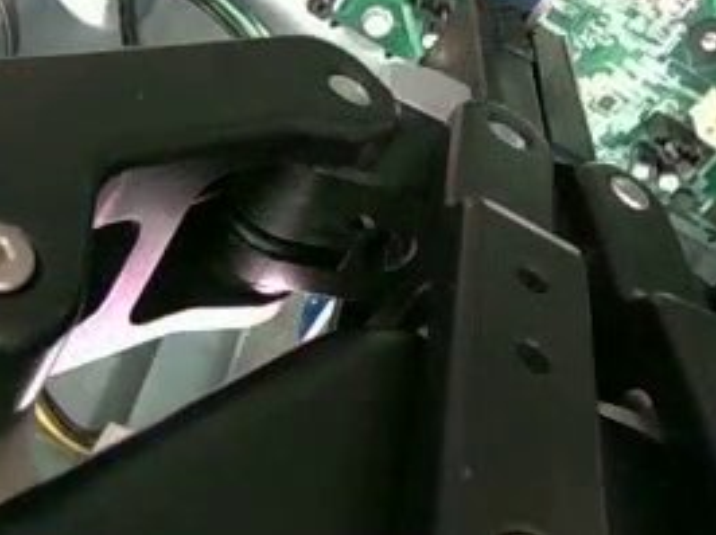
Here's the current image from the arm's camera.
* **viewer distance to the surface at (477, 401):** 76 mm
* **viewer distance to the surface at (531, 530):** 68 mm
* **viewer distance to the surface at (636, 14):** 269 mm
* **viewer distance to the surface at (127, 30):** 300 mm
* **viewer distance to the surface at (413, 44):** 283 mm
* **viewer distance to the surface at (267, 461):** 74 mm
